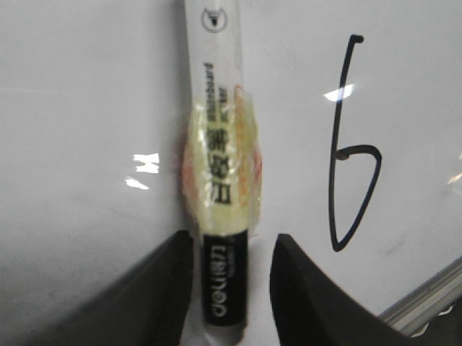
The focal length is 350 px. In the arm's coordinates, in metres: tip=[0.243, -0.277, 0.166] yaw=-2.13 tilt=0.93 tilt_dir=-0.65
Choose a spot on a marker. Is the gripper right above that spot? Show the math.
Marker: at (221, 165)
Spot straight below the gripper: (230, 259)
Gap right in the picture ≈ -0.008 m
Gap up in the picture ≈ 0.015 m
Picture right, in the arm's axes = (cos(yaw), sin(yaw)) = (cos(-2.13), sin(-2.13)) = (-0.531, -0.848)
Picture up, in the arm's axes = (-sin(yaw), cos(yaw)) = (0.848, -0.531)
Move = gap right × picture right + gap up × picture up = -0.008 × (-0.531, -0.848) + 0.015 × (0.848, -0.531) = (0.017, -0.001) m
Goal = tip + move = (0.243, -0.277) + (0.017, -0.001) = (0.260, -0.278) m
Distance to move = √(0.017² + (-0.001)²) = 0.017 m
Lined up (within 0.02 m)? 0.017 < 0.02, so yes
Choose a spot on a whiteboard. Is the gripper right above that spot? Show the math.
Whiteboard: at (95, 90)
Spot straight below the gripper: (230, 259)
Gap right in the picture ≈ -0.042 m
Gap up in the picture ≈ 0.030 m
Picture right, in the arm's axes = (cos(yaw), sin(yaw)) = (cos(-2.13), sin(-2.13)) = (-0.531, -0.848)
Picture up, in the arm's axes = (-sin(yaw), cos(yaw)) = (0.848, -0.531)
Move = gap right × picture right + gap up × picture up = -0.042 × (-0.531, -0.848) + 0.030 × (0.848, -0.531) = (0.048, 0.020) m
Goal = tip + move = (0.243, -0.277) + (0.048, 0.020) = (0.291, -0.257) m
Distance to move = √(0.048² + 0.020²) = 0.052 m
Lined up (within 0.02 m)? 0.052 ≥ 0.02, so no
